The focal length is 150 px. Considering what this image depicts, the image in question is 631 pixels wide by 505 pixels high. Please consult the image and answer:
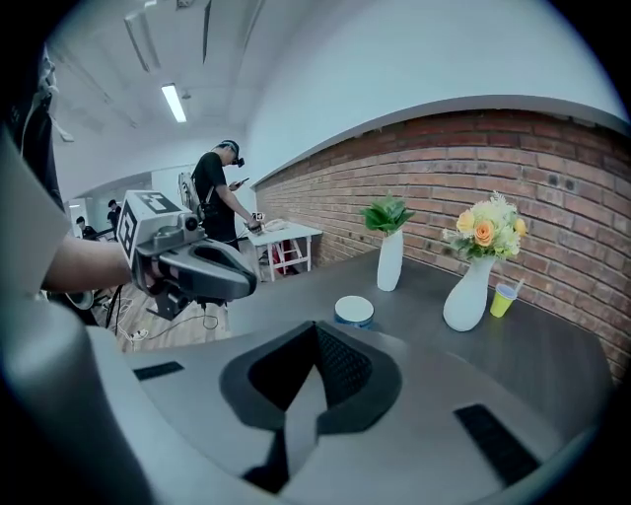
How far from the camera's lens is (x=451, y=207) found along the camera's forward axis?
0.486 m

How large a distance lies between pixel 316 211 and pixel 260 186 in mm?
2363

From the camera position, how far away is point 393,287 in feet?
1.511

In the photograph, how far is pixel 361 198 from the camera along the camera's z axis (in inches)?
35.48

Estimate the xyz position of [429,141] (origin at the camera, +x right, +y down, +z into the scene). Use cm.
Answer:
(50.3, -47.8, 47.8)

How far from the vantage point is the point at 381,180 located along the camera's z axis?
0.753 metres

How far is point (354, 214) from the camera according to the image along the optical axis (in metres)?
0.981

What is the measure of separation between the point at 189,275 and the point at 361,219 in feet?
3.095

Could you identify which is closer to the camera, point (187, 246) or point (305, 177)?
point (187, 246)

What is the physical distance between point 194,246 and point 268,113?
248.5 centimetres

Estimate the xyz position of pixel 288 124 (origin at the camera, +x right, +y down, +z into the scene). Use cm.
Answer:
(-28.0, -126.8, 124.6)

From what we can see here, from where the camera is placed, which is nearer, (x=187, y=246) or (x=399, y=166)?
(x=187, y=246)

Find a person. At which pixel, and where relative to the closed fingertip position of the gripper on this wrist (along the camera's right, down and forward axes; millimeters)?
(219,198), offset (-715, -430, 863)

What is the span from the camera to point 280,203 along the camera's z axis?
85.71 inches

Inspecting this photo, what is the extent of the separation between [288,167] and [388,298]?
1857 mm

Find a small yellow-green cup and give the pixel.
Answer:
(503, 299)

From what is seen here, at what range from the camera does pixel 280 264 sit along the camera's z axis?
124.6 cm

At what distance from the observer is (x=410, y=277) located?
20.89 inches

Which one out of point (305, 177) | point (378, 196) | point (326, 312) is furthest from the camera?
point (305, 177)
